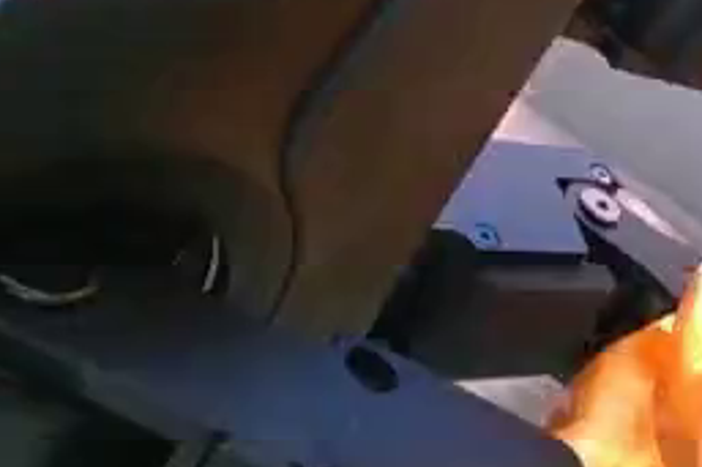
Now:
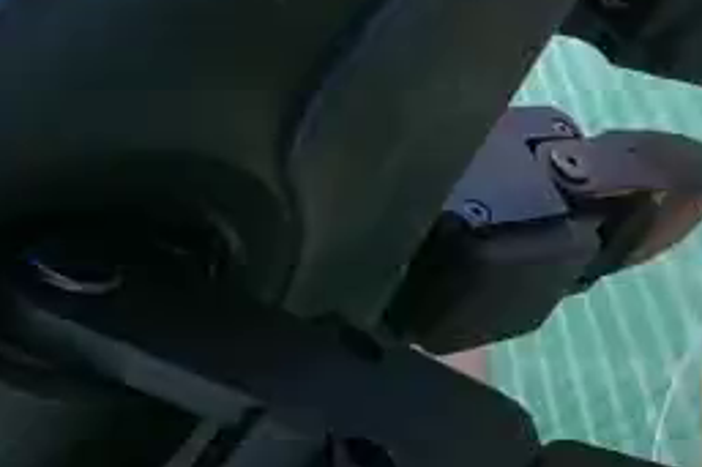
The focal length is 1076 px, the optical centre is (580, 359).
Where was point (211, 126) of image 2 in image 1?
on the gripper
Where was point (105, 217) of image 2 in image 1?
on the gripper
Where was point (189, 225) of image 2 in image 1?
on the gripper
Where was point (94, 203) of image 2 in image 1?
on the gripper
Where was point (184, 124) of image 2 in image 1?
on the gripper
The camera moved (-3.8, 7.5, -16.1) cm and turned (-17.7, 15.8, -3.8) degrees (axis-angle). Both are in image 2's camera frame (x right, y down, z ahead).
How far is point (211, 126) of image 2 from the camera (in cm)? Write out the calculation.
Same point in image 1: it moves with the camera, so can't triangulate
Estimated depth ≈ 6.4 cm
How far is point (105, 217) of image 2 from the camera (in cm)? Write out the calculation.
Same point in image 1: it moves with the camera, so can't triangulate
Estimated depth ≈ 6.3 cm
